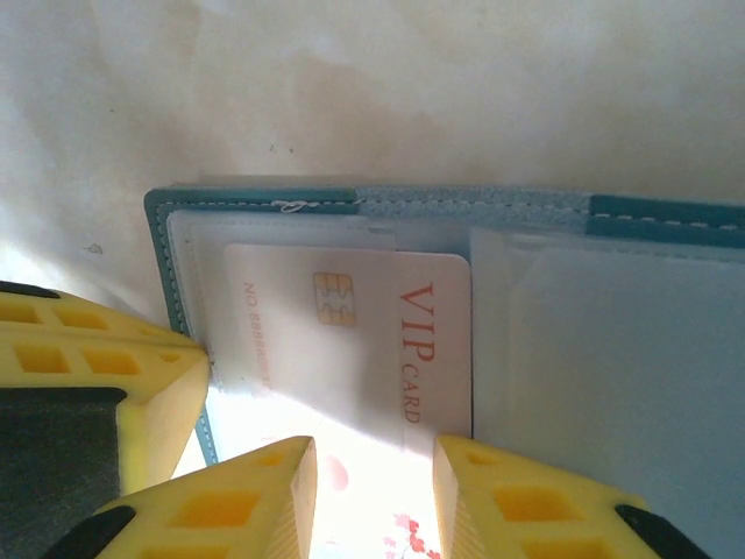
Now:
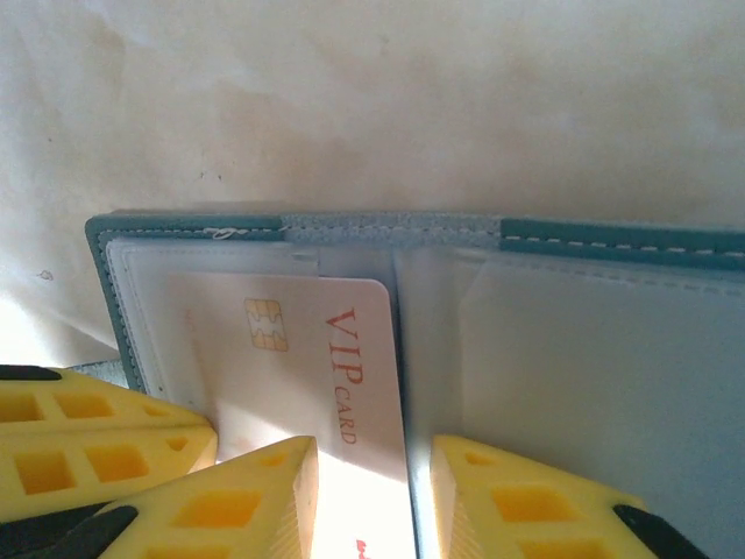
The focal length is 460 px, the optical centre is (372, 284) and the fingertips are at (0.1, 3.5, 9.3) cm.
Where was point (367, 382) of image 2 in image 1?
[438, 360]
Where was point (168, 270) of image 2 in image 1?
[231, 243]
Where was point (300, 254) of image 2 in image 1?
[377, 227]
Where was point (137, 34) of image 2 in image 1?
[214, 3]
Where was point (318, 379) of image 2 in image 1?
[385, 356]
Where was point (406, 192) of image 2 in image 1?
[492, 167]
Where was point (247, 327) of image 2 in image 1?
[313, 302]
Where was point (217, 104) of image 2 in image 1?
[293, 75]
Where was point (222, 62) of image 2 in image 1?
[304, 32]
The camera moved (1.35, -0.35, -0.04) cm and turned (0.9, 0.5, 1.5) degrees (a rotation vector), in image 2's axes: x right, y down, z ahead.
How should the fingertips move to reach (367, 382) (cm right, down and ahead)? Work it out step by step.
Match in image 1: (438, 360)
Lens distortion: small
Corrected for the turn = (438, 360) rotated by (-0.9, -0.5, -1.5) degrees = (436, 366)
Shift in x = 436 - 367 = 69 px
Pixels from centre = 436 - 372 = 64 px
Depth = (focal length * move right - pixels from centre * move ahead) / shift = (460 * 1.35 - 64 * (-0.04)) / 69 = (621 - (-2.56)) / 69 = 623.56 / 69 = 9.0 cm
Right of the camera = (x - centre x) * depth / focal length = (367 - 372) * 9.0 / 460 = -0.1 cm
Down from the camera = (y - centre y) * depth / focal length = (382 - 284) * 9.0 / 460 = 1.9 cm
From the fingertips = (right, down, depth) - fingertips = (-0.1, 1.9, 9.0) - (0.1, 3.5, 9.3) = (-0.2, -1.6, -0.3) cm
Between the fingers? maybe
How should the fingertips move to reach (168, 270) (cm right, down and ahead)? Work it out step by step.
Match in image 1: (231, 243)
Lens distortion: small
Corrected for the turn = (231, 243) rotated by (-0.9, -0.5, -1.5) degrees = (226, 254)
Shift in x = 226 - 168 = 58 px
Pixels from centre = 226 - 372 = -146 px
Depth = (focal length * move right - pixels from centre * move ahead) / shift = (460 * 1.35 - (-146) * (-0.04)) / 58 = (621 - 5.84) / 58 = 615.16 / 58 = 10.6 cm
Right of the camera = (x - centre x) * depth / focal length = (168 - 372) * 10.6 / 460 = -4.7 cm
Down from the camera = (y - centre y) * depth / focal length = (270 - 284) * 10.6 / 460 = -0.3 cm
From the fingertips = (right, down, depth) - fingertips = (-4.7, -0.3, 10.6) - (0.1, 3.5, 9.3) = (-4.8, -3.8, 1.3) cm
Between the fingers? no
